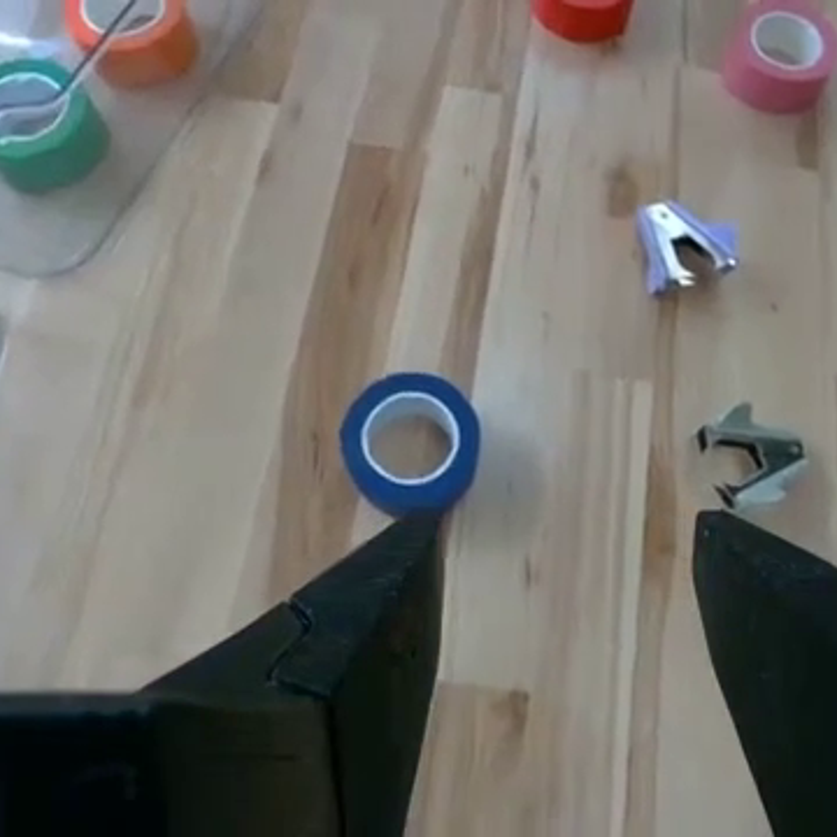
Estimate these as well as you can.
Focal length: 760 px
Q: Which image direction, right or left, takes a centred tool toward the orange tape roll at pixel [149, 56]?
a) right
b) left
A: b
Q: To make the centring error on the orange tape roll at pixel [149, 56] worse, should the camera be rotated left or right?
a) left
b) right
A: b
